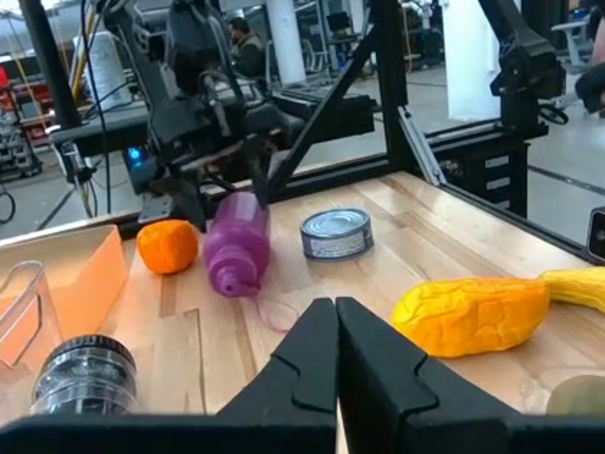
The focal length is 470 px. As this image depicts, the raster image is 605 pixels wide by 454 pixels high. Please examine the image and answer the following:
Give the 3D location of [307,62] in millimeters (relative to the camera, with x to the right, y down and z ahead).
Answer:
(43, -1504, 4292)

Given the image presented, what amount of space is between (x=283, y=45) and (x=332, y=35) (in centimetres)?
45.4

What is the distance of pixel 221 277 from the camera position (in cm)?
45.7

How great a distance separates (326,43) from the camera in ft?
13.97

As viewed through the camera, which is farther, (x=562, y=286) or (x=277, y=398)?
(x=562, y=286)

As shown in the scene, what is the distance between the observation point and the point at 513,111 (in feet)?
2.76

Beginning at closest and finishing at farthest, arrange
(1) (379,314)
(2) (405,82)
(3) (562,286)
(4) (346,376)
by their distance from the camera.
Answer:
(4) (346,376), (3) (562,286), (1) (379,314), (2) (405,82)

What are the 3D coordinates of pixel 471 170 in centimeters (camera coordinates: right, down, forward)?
(29.7, -9.9, 82.7)

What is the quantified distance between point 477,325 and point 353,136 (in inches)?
29.47

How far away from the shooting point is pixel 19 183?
5.04 m

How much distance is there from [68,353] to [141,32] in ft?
1.25

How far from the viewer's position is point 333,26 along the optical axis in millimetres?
4201

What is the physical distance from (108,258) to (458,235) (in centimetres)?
39.7

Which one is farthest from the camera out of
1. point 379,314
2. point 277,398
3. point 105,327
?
point 105,327

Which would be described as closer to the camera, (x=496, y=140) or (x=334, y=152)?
(x=496, y=140)

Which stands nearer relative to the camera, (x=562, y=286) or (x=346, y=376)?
(x=346, y=376)

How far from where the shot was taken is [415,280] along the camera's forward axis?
18.12 inches

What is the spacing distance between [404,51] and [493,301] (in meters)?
0.54

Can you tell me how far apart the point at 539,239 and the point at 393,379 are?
487 mm

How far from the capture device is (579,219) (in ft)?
7.75

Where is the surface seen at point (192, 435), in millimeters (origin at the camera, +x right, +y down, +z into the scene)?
(-8, 16, 35)

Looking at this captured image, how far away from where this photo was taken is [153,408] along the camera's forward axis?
353 mm

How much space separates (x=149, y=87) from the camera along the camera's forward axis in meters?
0.67
